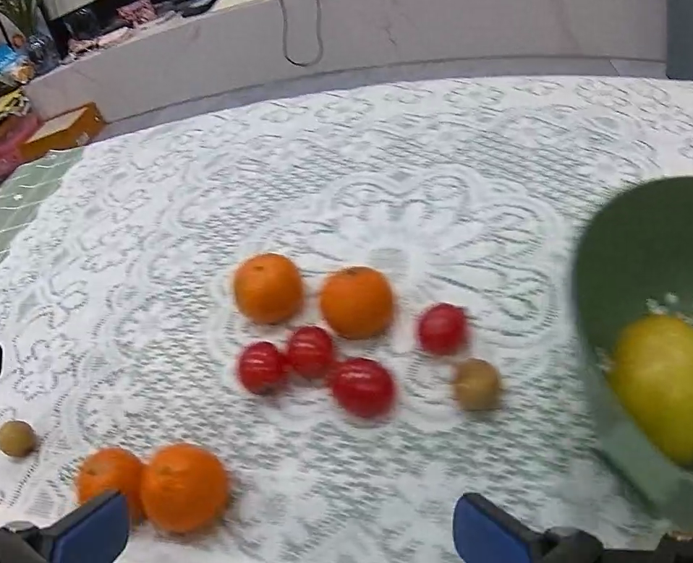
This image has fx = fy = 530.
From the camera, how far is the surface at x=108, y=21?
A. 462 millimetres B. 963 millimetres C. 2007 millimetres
C
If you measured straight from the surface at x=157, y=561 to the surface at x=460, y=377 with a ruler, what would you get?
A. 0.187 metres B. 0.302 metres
A
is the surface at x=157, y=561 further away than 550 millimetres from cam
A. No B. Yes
A
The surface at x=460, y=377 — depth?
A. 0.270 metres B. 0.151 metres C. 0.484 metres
A
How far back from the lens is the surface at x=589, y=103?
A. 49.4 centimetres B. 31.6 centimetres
A
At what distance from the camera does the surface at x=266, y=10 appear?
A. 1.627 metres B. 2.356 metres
A
